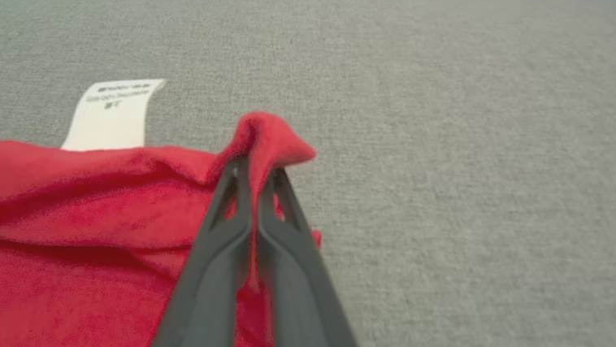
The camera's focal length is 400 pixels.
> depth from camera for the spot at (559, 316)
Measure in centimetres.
Approx. 13.7 cm
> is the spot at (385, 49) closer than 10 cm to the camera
No
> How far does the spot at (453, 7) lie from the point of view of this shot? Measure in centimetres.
Approx. 28.0 cm
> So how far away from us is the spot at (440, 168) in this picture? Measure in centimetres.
Approx. 17.1 cm
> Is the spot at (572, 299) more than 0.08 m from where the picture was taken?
Yes
